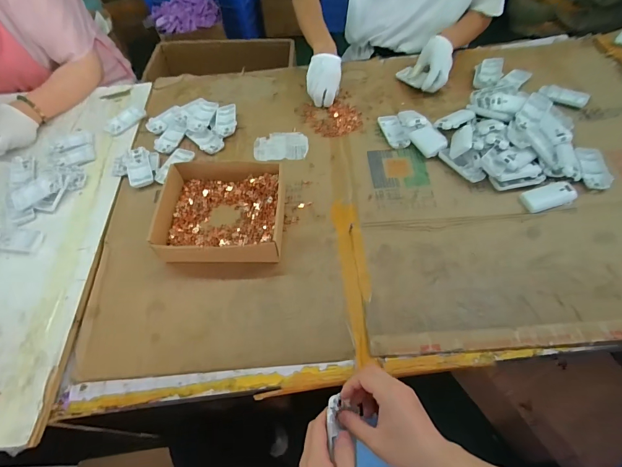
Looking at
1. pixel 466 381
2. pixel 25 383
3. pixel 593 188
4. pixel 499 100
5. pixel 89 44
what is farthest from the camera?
pixel 466 381

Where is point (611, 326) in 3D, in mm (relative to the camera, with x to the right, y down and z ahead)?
(463, 143, 539)

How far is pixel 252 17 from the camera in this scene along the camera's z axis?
2059 mm

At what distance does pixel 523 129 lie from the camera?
676mm

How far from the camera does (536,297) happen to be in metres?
0.559

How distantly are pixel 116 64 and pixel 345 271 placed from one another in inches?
36.48

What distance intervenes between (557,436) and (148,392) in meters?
0.970

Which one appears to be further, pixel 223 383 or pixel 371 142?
pixel 371 142

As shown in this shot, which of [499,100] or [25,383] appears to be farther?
[499,100]

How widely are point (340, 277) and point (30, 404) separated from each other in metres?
0.485

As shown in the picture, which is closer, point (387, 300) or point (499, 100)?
point (387, 300)

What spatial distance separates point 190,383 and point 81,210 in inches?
16.02

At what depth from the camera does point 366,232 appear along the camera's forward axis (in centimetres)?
63.0

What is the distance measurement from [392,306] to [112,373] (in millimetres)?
445

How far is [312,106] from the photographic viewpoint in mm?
798

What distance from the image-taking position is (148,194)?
0.695 metres

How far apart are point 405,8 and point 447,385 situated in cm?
107.2

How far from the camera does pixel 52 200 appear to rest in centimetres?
67.8

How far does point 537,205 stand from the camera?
2.018ft

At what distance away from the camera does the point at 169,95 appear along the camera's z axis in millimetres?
862

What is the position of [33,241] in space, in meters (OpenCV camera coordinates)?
(-0.510, 0.014, 0.642)

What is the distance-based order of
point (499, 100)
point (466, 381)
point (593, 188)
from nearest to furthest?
point (593, 188), point (499, 100), point (466, 381)

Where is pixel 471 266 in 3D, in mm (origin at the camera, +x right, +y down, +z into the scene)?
(273, 56, 594)
